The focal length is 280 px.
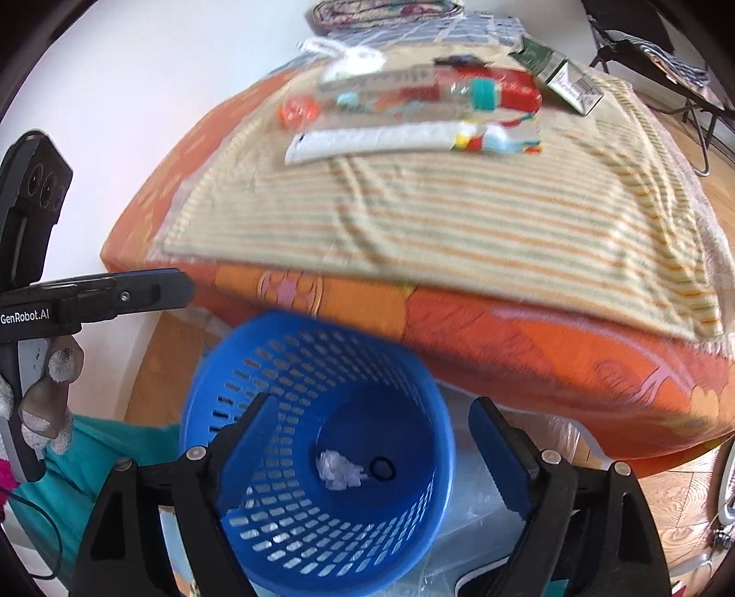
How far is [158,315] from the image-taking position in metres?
0.756

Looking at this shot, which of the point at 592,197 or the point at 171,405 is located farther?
the point at 171,405

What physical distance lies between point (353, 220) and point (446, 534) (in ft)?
1.387

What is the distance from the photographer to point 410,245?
6.28 inches

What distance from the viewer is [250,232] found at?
0.211 metres

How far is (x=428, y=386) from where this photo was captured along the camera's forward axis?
0.178m

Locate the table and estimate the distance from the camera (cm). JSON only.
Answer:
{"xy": [528, 348], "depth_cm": 12.5}

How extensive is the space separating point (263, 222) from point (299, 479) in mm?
348

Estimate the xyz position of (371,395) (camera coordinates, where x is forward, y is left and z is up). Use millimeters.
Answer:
(424, -1, -117)

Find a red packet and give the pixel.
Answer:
(510, 90)

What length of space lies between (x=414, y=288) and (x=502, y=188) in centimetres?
9.3

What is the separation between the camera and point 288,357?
0.995ft

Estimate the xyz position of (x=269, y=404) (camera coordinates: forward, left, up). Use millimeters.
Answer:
(102, 40, -33)

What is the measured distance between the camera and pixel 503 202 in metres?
0.153

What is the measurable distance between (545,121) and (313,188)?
0.223 metres

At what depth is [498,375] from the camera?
0.135m

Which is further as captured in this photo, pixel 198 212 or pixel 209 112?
pixel 209 112

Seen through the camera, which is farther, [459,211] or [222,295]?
[222,295]

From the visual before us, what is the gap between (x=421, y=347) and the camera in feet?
0.479
